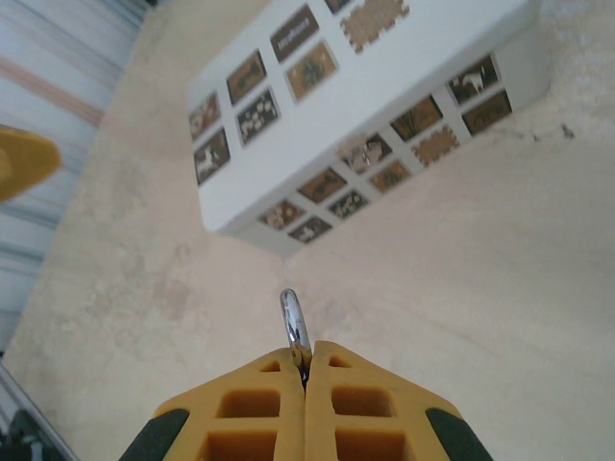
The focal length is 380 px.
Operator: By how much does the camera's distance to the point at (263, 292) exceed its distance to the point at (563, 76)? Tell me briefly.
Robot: Looks like 3.6 in.
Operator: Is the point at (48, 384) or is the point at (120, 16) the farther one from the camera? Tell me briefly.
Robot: Farther: the point at (120, 16)
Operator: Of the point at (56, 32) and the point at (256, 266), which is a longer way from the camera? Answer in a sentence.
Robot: It would be the point at (56, 32).
